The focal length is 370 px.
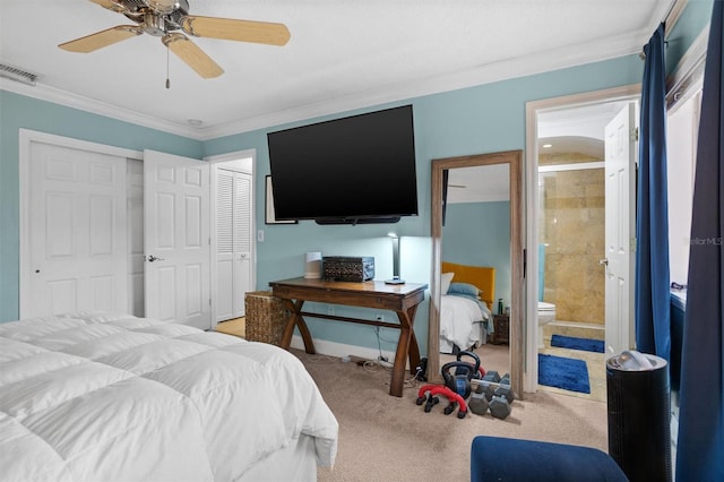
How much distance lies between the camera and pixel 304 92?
332 cm

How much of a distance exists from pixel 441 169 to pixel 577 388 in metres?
1.94

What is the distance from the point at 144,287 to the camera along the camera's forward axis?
394 centimetres

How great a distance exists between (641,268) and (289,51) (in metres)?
2.59

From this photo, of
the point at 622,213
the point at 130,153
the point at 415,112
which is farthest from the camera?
the point at 130,153

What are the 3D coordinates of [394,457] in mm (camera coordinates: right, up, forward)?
(165, -1107, 1910)

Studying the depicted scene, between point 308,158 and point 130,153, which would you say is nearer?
point 308,158

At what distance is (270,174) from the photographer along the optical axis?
375cm

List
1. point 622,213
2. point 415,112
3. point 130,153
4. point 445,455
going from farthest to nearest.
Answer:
point 130,153 > point 415,112 > point 622,213 > point 445,455

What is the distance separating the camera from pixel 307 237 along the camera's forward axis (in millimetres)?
3764

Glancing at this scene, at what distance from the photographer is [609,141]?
3.00 metres

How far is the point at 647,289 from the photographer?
6.72 feet

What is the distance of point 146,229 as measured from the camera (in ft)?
12.4

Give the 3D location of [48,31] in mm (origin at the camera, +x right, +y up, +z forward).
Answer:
(-1953, 1305, 2326)

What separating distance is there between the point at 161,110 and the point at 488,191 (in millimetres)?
3256

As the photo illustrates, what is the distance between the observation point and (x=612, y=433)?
1.60 m

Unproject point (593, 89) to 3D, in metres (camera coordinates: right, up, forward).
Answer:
(1.57, 1.02, 2.53)

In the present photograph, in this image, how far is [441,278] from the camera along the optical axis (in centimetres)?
296

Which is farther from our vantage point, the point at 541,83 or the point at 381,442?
the point at 541,83

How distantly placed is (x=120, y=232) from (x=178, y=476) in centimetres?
349

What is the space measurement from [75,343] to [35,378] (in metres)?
0.42

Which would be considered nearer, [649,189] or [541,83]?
[649,189]

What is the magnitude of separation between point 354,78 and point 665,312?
2573 mm
